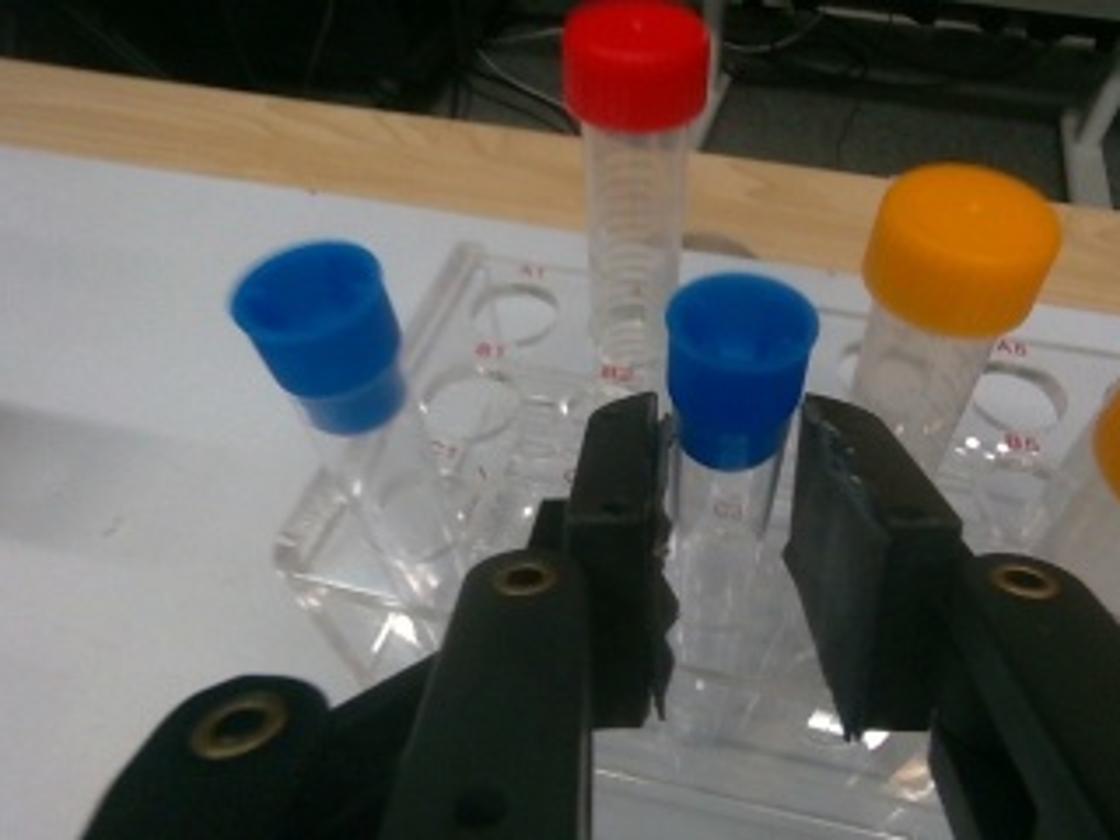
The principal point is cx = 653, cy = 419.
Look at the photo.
Relative to the camera, where is the orange-capped tube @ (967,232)? Axes are x right, y down, z forward; units are mm.
=> (35, -21, 85)
